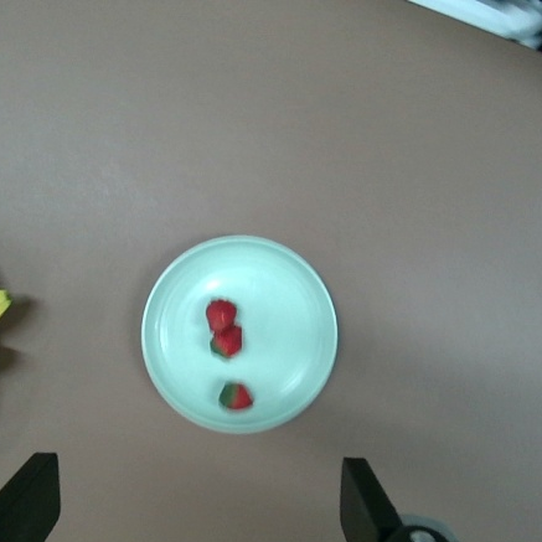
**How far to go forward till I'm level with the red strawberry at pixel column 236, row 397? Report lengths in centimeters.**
32.4 cm from the fingertips.

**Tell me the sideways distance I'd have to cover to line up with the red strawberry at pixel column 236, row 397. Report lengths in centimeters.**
About 1.5 cm to the right, I think.

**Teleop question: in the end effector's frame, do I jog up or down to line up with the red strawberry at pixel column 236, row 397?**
Move the gripper down.

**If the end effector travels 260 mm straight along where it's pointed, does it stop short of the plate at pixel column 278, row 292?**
Yes.

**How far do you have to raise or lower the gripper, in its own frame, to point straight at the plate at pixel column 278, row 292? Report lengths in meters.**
Shift 0.044 m up.

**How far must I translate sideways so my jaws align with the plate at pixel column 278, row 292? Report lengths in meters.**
About 0.059 m to the right, I think.

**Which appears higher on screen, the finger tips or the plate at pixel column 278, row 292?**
The plate at pixel column 278, row 292 is higher in the frame.

